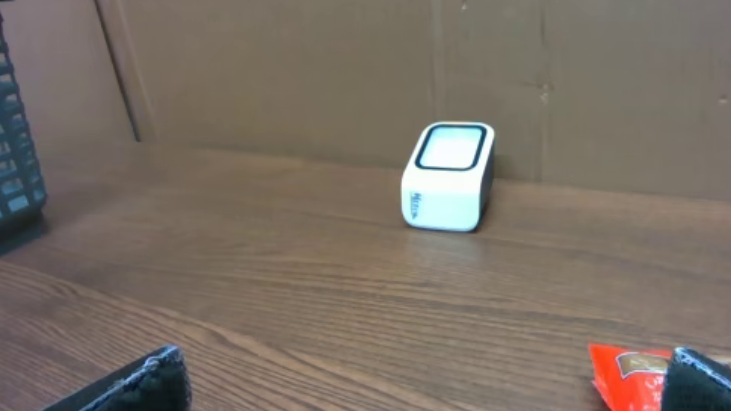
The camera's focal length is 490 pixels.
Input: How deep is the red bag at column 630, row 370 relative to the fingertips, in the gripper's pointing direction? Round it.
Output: 6 inches
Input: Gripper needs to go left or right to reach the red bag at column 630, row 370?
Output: Right
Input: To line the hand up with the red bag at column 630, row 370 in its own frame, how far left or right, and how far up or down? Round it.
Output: 5 inches to the right, then 6 inches down
